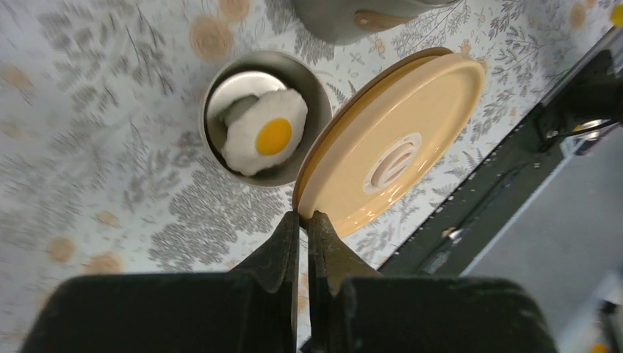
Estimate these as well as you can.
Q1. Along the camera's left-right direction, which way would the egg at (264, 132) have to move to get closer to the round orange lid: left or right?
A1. Right

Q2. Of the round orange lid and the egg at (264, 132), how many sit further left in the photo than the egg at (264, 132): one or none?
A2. None

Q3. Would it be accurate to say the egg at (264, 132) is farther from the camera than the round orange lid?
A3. Yes

